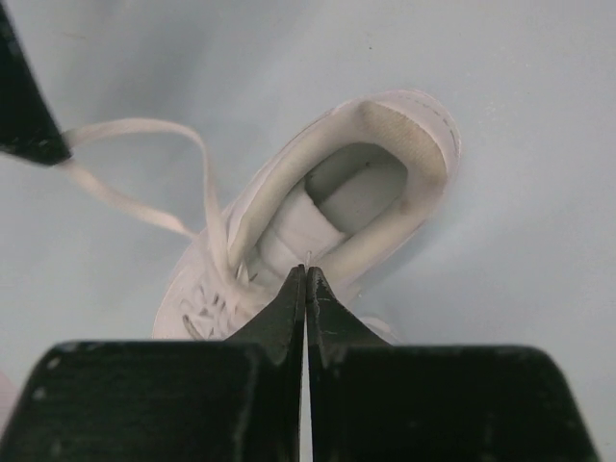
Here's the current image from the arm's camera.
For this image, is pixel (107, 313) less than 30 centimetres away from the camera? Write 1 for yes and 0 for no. 0
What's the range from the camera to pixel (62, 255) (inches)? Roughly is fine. Around 15 inches.
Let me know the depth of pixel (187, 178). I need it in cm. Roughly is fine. 31 centimetres or so.
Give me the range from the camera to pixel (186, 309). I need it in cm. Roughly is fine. Close to 25 centimetres.
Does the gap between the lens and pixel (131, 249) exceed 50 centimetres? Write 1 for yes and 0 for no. 0
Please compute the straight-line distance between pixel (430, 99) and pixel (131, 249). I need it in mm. Roughly 282 millimetres in a straight line.
